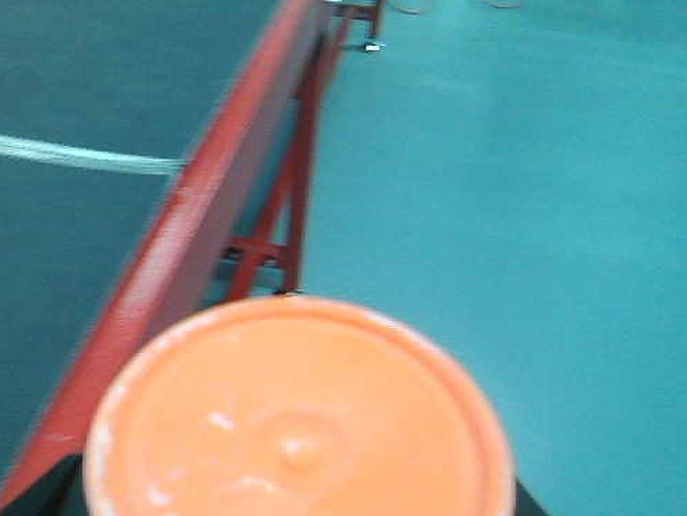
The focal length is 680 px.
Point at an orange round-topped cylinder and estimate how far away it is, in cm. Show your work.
Pixel: (301, 480)
Opposite edges: (85, 480), (513, 480)
Size in pixels = 513 - 85 = 428 px
Actual size ≈ 5.3 cm
Depth = focal length * actual size / size in pixels = 680 * 5.3 / 428 = 8.4 cm
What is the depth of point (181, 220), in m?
0.535
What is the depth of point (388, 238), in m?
2.039
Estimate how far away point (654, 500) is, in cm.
145.4
